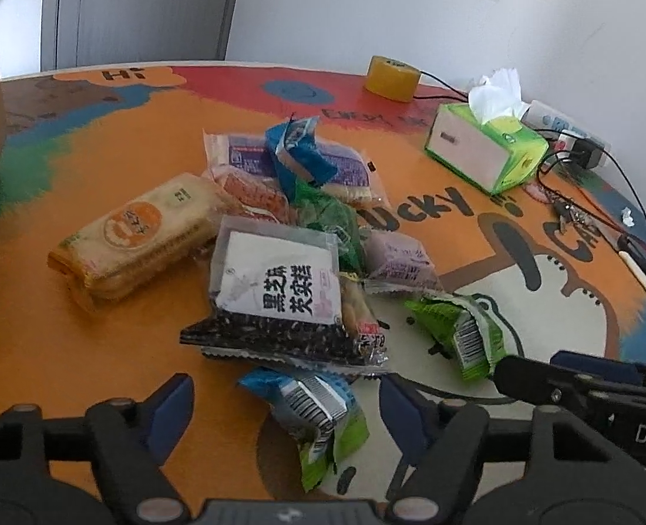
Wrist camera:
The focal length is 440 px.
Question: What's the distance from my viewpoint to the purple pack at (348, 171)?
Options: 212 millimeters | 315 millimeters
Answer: 315 millimeters

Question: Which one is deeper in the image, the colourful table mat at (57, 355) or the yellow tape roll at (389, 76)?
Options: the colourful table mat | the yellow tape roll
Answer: the yellow tape roll

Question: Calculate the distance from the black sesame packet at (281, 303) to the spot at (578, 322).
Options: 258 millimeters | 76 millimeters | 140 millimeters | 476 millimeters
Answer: 258 millimeters

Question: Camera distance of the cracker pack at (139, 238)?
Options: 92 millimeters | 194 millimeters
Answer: 194 millimeters

